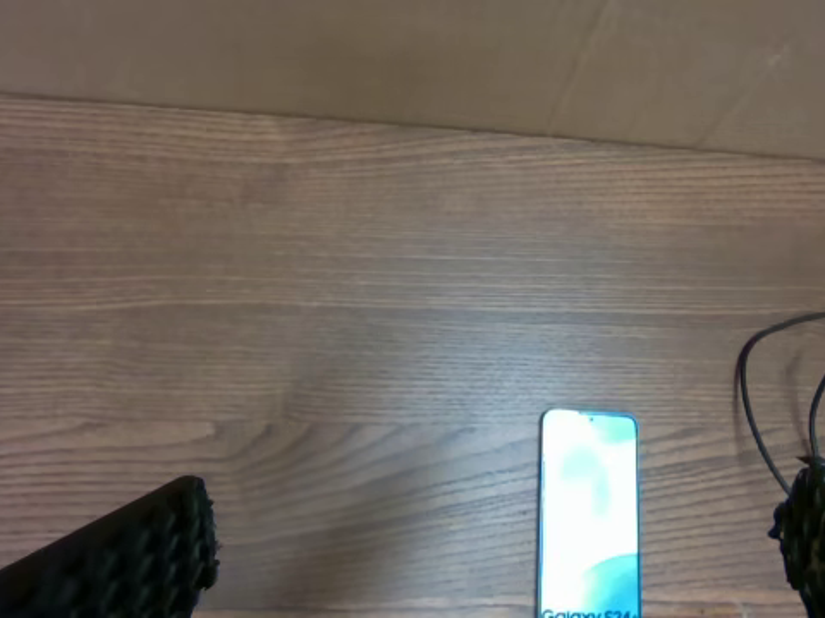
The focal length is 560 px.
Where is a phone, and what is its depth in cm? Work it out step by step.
Location: (590, 565)
Opposite edges: (540, 513), (638, 513)
Span in the image = 638 − 540 = 98 px
True span ≈ 7.5 cm
Depth = focal length × true span ÷ span in the image = 560 × 7.5 ÷ 98 = 42.9 cm
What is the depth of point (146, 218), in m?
0.43
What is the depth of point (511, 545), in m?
0.41
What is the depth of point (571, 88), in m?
0.45
